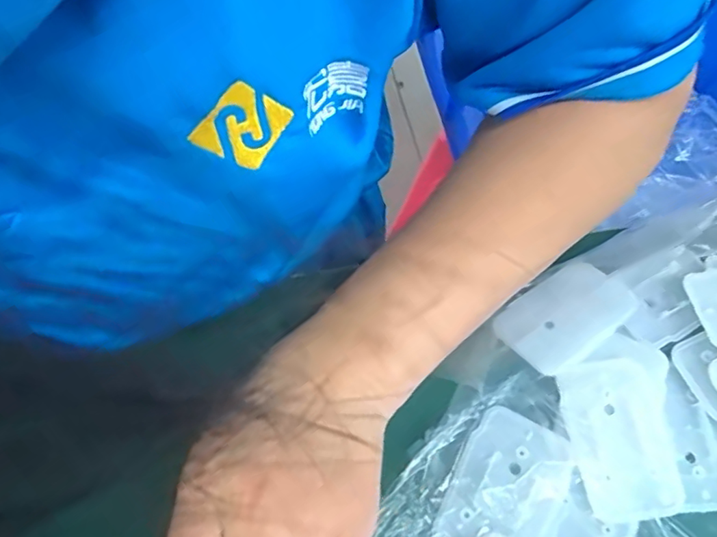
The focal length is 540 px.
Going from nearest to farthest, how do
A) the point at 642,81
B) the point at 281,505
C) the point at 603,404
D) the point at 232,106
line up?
the point at 232,106 → the point at 281,505 → the point at 642,81 → the point at 603,404

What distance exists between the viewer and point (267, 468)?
18.4 centimetres

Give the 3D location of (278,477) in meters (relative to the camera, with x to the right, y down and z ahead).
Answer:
(-0.027, 0.071, 0.183)

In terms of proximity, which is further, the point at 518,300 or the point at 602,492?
the point at 518,300

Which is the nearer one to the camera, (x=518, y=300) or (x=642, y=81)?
(x=642, y=81)

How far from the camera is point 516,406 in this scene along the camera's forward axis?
25.2 centimetres

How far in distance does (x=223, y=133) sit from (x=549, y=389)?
0.189 metres

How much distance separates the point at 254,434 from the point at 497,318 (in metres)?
0.142

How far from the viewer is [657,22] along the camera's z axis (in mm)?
198

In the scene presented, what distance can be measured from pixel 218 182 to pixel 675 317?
23.8 centimetres

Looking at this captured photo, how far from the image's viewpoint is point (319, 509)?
0.184 meters

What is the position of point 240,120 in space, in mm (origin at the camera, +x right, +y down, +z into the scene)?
(-34, -43, 157)

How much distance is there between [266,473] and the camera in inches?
7.20

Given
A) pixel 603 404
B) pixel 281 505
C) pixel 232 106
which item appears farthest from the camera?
pixel 603 404

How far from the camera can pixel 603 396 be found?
0.836ft

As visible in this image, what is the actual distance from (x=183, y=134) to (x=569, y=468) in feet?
0.684

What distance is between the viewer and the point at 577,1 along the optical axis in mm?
199

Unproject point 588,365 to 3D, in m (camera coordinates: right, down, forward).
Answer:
(0.112, 0.047, 0.262)

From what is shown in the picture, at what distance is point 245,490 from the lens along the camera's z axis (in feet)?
0.588

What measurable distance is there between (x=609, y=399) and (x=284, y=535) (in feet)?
0.541

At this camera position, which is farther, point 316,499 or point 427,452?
point 427,452

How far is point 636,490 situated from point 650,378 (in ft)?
0.177

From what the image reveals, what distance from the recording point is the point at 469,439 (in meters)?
0.246
